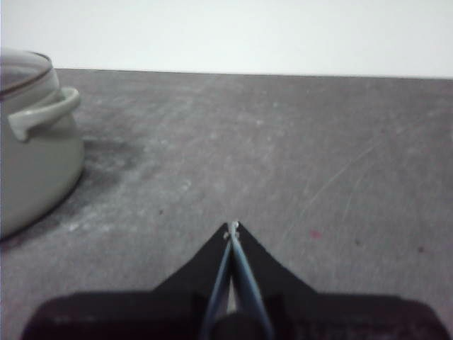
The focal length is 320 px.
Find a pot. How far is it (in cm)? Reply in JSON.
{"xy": [41, 141], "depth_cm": 29.9}
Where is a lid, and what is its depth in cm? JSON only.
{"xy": [23, 67], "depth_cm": 37.4}
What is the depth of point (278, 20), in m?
0.703
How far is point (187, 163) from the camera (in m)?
0.428
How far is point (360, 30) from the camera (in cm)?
68.0
